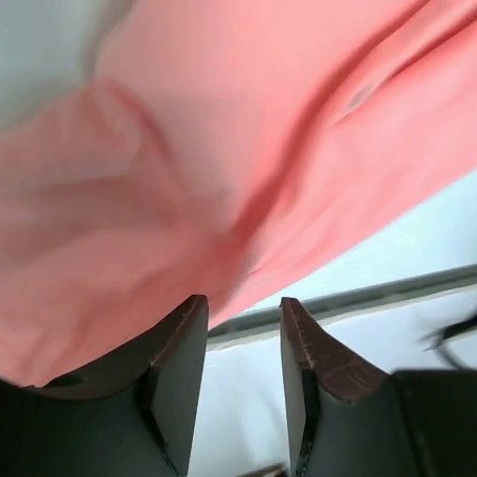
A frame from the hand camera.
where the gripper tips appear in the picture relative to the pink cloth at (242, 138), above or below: below
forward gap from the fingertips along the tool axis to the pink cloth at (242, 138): 64 millimeters
